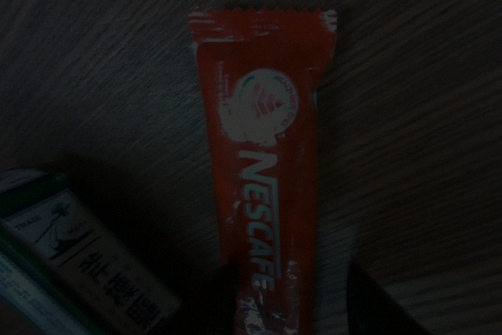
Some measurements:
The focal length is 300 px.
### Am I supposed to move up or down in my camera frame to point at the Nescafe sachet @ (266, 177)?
Up.

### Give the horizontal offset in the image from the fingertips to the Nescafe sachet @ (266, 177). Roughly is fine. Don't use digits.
Six millimetres to the left.

